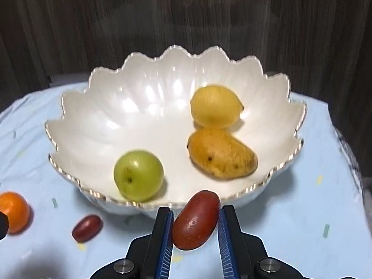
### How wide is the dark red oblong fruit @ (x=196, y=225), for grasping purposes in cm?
Approximately 1.7 centimetres.

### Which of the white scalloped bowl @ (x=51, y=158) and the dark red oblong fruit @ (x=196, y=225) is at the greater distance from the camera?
The white scalloped bowl.

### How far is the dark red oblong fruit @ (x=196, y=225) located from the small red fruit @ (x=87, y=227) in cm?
Approximately 16.5 centimetres.

